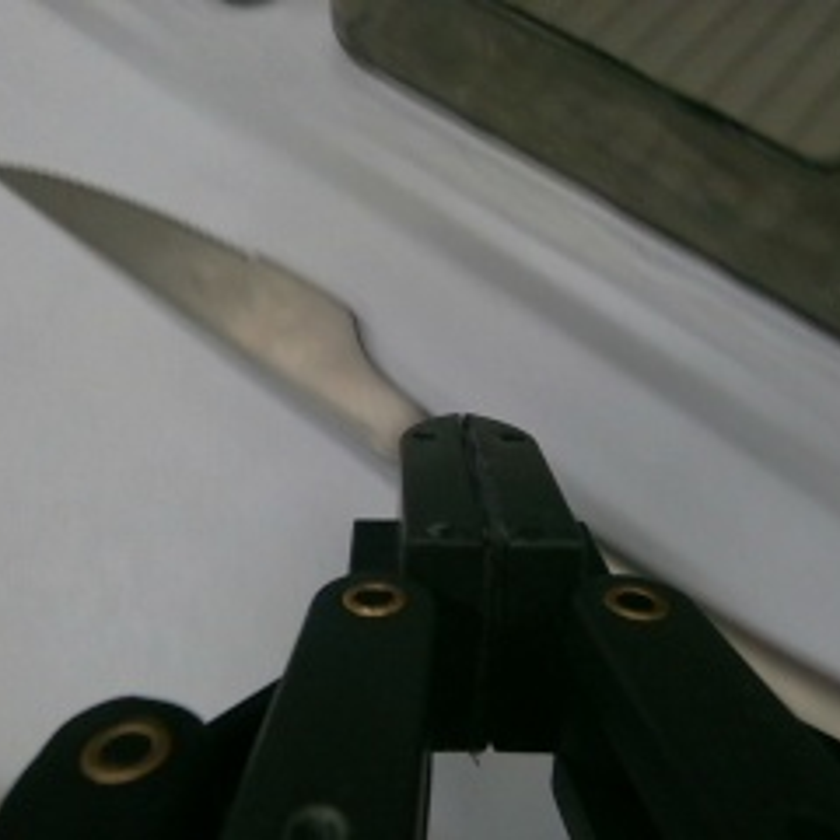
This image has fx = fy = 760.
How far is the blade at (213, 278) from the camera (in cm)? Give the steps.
Actual span ≈ 1.8 cm
Endpoints: (186, 317), (235, 248)
Apparent span = √((235 - 186)² + (317 - 248)²) = 85 px
Depth = focal length · actual span / apparent span = 760 · 1.8 / 85 = 16.1 cm
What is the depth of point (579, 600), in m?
0.07
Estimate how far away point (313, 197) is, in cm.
16.2
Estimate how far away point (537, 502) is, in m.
0.08
